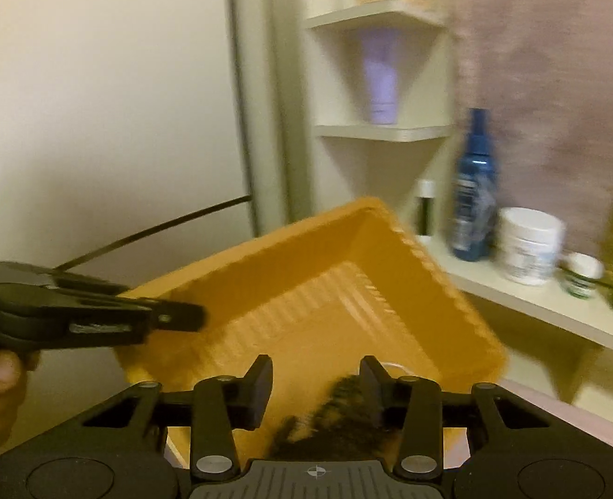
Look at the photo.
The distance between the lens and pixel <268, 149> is 55 cm.
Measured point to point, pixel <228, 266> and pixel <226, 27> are 46 cm apart.
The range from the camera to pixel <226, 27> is 48 cm.
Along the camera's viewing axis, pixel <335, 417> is 25 cm out.
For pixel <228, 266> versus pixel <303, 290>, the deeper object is pixel <303, 290>.
